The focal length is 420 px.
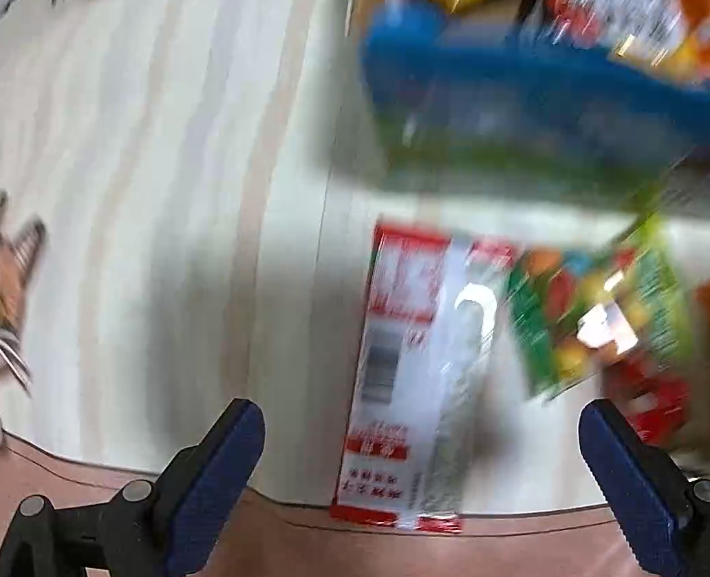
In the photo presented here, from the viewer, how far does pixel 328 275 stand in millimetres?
211

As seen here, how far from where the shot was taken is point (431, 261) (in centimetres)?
20.3

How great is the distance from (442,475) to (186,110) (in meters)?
0.26

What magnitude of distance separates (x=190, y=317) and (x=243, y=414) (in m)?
0.14

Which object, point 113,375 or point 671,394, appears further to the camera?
point 113,375

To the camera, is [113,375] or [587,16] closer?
[587,16]

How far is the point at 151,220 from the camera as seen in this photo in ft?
0.75

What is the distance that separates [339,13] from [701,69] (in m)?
0.22

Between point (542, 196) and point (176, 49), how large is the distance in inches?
10.20

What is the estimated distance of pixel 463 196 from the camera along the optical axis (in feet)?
0.66

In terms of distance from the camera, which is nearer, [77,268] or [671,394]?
[671,394]

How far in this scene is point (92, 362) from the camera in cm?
22.9

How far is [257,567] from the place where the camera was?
0.673ft

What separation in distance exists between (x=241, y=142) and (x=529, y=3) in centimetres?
17.2

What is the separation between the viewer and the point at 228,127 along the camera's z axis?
229 millimetres

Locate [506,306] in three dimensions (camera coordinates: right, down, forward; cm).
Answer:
(7.3, 0.9, 19.5)

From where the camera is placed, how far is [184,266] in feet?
0.73

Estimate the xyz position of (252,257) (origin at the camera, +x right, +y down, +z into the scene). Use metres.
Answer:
(-0.054, -0.016, 0.216)

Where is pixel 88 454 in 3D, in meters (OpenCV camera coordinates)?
(-0.185, 0.111, 0.227)

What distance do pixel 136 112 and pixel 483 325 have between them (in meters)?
0.26

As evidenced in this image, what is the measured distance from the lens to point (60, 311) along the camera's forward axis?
0.23 meters
